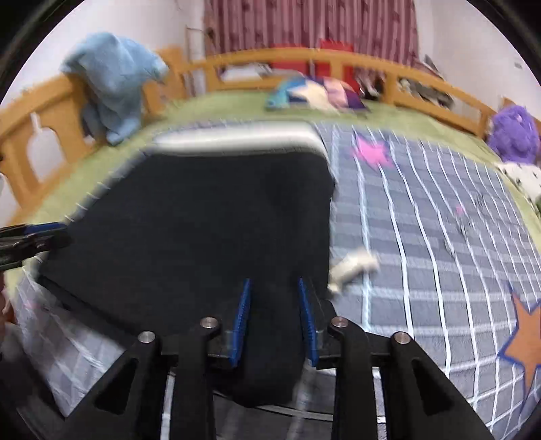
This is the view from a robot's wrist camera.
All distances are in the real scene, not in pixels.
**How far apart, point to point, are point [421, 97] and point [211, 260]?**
221.9 centimetres

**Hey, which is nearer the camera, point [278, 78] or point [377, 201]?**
point [377, 201]

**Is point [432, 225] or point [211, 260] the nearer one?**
point [211, 260]

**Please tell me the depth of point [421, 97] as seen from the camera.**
128.0 centimetres

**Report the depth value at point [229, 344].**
6.7 centimetres

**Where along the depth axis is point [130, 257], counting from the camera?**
14.3 centimetres

